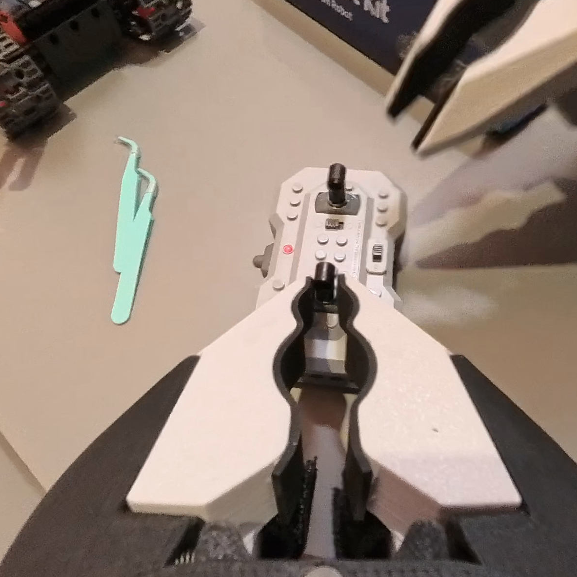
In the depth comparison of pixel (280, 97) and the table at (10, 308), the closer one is the table at (10, 308).
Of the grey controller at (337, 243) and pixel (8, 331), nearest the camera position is the grey controller at (337, 243).
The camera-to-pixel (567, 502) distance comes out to 6 centimeters.
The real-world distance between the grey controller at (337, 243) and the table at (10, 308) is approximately 17 centimeters.
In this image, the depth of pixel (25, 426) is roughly 19 centimeters.
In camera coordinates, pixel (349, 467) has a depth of 7 centimeters.
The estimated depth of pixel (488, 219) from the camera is 21 centimeters.
